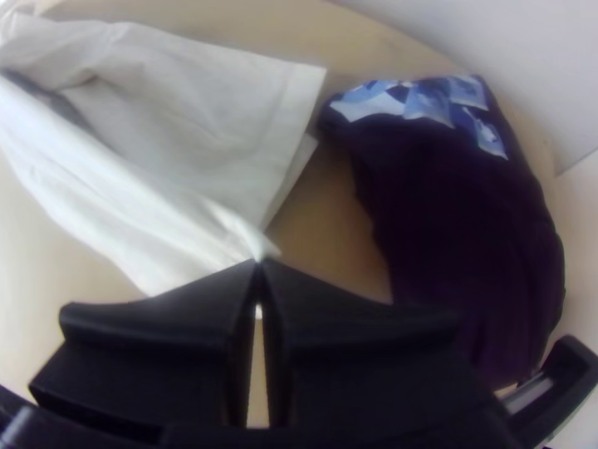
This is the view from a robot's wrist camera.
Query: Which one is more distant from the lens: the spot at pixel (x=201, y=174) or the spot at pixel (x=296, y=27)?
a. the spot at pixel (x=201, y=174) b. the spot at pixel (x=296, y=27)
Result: b
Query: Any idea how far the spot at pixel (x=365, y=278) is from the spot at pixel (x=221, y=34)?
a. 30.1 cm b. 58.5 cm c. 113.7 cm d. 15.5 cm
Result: a
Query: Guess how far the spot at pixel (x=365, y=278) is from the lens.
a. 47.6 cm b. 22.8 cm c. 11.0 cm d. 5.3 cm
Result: b
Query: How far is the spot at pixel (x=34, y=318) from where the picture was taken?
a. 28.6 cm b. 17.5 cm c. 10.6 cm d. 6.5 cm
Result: b
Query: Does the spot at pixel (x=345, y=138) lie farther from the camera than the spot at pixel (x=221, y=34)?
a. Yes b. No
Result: b
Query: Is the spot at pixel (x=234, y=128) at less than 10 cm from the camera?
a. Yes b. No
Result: b
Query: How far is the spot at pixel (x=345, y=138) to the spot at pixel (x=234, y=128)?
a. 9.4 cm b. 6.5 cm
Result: a
